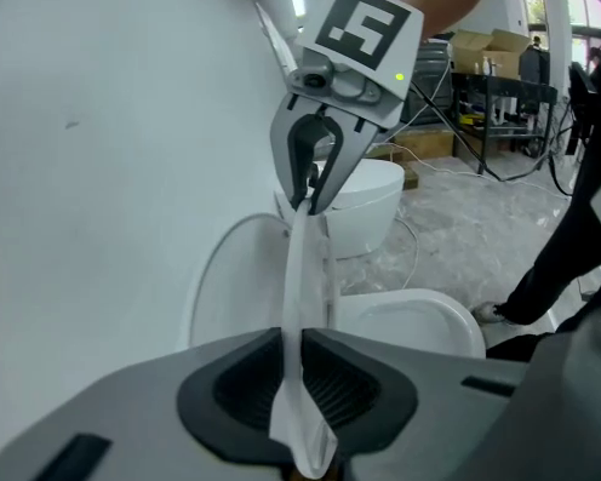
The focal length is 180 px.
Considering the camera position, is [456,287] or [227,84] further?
[456,287]

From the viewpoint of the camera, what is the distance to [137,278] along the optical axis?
0.251 metres

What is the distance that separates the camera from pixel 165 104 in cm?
33.1

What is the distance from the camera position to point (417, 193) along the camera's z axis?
1296mm

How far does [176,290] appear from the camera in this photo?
32.7 centimetres

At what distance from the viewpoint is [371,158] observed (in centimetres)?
136.4

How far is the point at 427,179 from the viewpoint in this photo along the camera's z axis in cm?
137.0

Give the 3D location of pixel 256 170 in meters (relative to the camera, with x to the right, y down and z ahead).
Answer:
(-0.204, -0.331, 0.813)

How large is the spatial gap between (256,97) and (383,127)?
1161 mm

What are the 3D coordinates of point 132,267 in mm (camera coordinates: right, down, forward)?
(-290, 45, 245)

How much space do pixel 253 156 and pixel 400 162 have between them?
134.4cm

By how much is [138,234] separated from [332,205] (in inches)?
27.44

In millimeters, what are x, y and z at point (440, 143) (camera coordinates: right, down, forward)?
(1396, -966, 1471)

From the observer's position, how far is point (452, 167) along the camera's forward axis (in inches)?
54.73

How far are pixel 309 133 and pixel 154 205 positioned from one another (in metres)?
0.330

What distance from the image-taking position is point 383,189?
2.478 ft

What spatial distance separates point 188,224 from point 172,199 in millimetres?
70

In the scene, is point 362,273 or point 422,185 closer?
point 362,273

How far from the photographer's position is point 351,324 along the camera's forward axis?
1.527ft

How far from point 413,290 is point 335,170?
45.2cm

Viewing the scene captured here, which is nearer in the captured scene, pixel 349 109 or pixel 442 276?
pixel 349 109

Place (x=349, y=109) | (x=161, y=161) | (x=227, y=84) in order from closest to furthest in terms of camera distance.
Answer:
(x=349, y=109) → (x=161, y=161) → (x=227, y=84)

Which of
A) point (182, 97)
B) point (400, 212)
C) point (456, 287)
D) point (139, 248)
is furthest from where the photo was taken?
point (400, 212)
